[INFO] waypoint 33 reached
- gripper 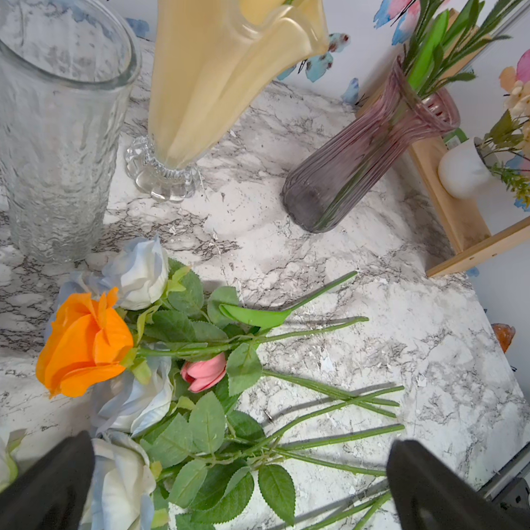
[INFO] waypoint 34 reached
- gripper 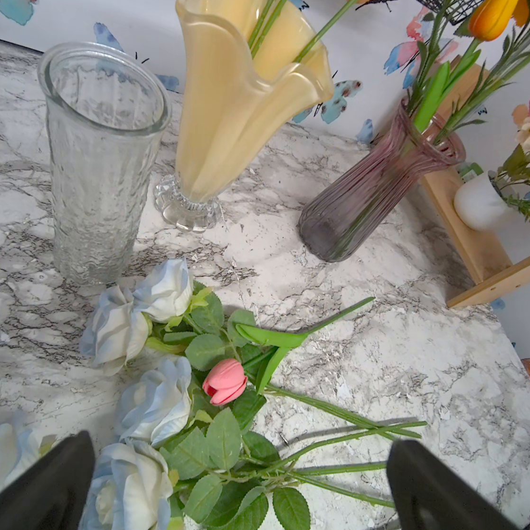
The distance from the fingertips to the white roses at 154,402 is 16.8 cm.
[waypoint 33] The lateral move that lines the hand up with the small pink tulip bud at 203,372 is 2.9 cm left.
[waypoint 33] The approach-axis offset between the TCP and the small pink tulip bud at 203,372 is 13.2 cm.
